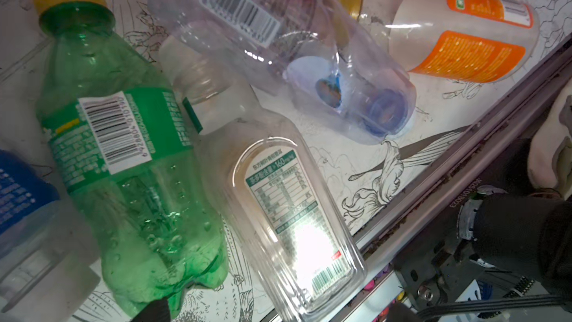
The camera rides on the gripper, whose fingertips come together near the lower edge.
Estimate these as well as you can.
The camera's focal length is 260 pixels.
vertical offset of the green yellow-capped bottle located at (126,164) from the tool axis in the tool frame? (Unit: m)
Up 0.037 m
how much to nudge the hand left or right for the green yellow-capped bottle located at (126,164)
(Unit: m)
Left 0.066 m
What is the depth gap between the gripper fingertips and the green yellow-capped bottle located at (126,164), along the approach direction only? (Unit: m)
0.041 m
